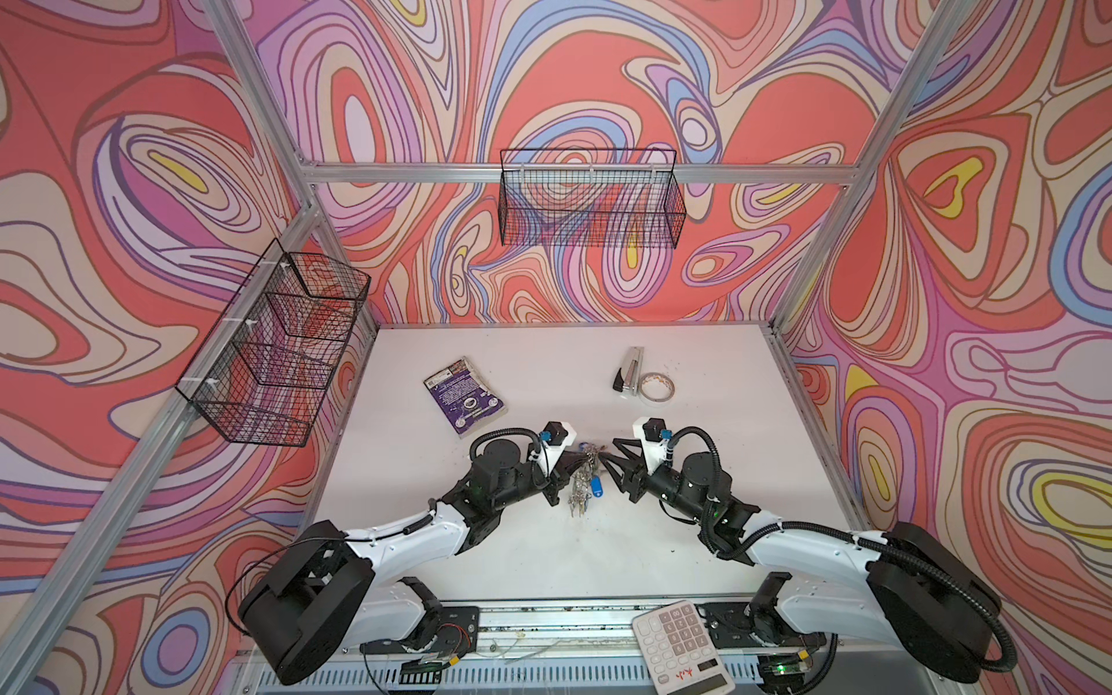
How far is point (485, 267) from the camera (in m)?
1.135
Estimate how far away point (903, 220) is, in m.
0.832
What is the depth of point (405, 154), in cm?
91.4
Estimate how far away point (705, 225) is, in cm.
105.0
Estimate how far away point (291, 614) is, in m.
0.421
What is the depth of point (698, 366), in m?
1.153
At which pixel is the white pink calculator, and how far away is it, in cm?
(678, 653), 71.0 cm
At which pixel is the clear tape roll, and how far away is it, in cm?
(655, 386), 109.7 cm
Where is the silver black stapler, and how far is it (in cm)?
(627, 379), 109.1 cm
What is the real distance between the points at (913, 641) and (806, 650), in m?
0.347
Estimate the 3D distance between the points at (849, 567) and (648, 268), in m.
0.841
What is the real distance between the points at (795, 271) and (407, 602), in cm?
118.8
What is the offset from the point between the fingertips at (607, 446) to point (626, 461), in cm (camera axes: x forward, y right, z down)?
-7.2, 2.6, 1.2
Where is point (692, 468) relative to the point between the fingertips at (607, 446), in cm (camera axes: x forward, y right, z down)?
-15.8, 11.1, 0.3
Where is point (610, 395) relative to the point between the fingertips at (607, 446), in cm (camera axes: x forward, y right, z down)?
29.2, 4.0, -7.7
